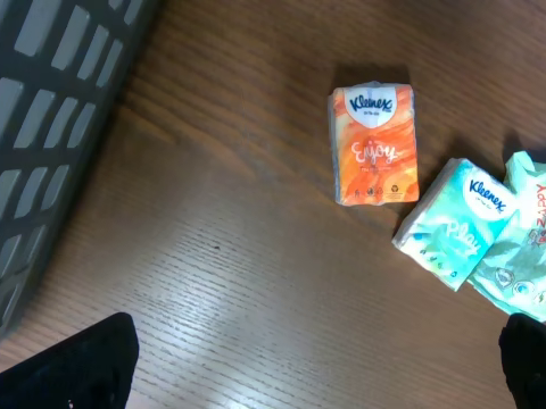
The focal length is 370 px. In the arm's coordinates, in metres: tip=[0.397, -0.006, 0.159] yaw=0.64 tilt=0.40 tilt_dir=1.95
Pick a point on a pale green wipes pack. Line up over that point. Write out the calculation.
Pale green wipes pack: at (540, 233)
Where the gripper would land: (288, 237)
Offset right in the picture ≈ 0.166 m
Offset up in the picture ≈ 0.006 m
Picture right, in the arm's axes = (cos(yaw), sin(yaw)) = (cos(0.64), sin(0.64)) = (0.802, 0.597)
Picture up, in the arm's axes = (-sin(yaw), cos(yaw)) = (-0.597, 0.802)
Move = offset right × picture right + offset up × picture up = 0.166 × (0.802, 0.597) + 0.006 × (-0.597, 0.802) = (0.130, 0.104) m
New position = tip + move = (0.397, -0.006) + (0.130, 0.104) = (0.527, 0.098) m
Length of the move = √(0.130² + 0.104²) = 0.166 m
Lined up before the move (within 0.02 m)? 0.166 ≥ 0.02, so no
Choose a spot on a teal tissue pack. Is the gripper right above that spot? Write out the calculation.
Teal tissue pack: at (453, 222)
Where the gripper would land: (288, 237)
Offset right in the picture ≈ 0.105 m
Offset up in the picture ≈ 0.014 m
Picture right, in the arm's axes = (cos(yaw), sin(yaw)) = (cos(0.64), sin(0.64)) = (0.802, 0.597)
Picture up, in the arm's axes = (-sin(yaw), cos(yaw)) = (-0.597, 0.802)
Move = offset right × picture right + offset up × picture up = 0.105 × (0.802, 0.597) + 0.014 × (-0.597, 0.802) = (0.076, 0.074) m
New position = tip + move = (0.397, -0.006) + (0.076, 0.074) = (0.473, 0.068) m
Length of the move = √(0.076² + 0.074²) = 0.106 m
Lined up (within 0.02 m)? 0.106 ≥ 0.02, so no
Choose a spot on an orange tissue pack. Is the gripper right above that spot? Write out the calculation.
Orange tissue pack: at (374, 144)
Where the gripper would land: (288, 237)
Offset right in the picture ≈ 0.052 m
Offset up in the picture ≈ 0.062 m
Picture right, in the arm's axes = (cos(yaw), sin(yaw)) = (cos(0.64), sin(0.64)) = (0.802, 0.597)
Picture up, in the arm's axes = (-sin(yaw), cos(yaw)) = (-0.597, 0.802)
Move = offset right × picture right + offset up × picture up = 0.052 × (0.802, 0.597) + 0.062 × (-0.597, 0.802) = (0.005, 0.081) m
New position = tip + move = (0.397, -0.006) + (0.005, 0.081) = (0.402, 0.075) m
Length of the move = √(0.005² + 0.081²) = 0.081 m
Lined up (within 0.02 m)? 0.081 ≥ 0.02, so no
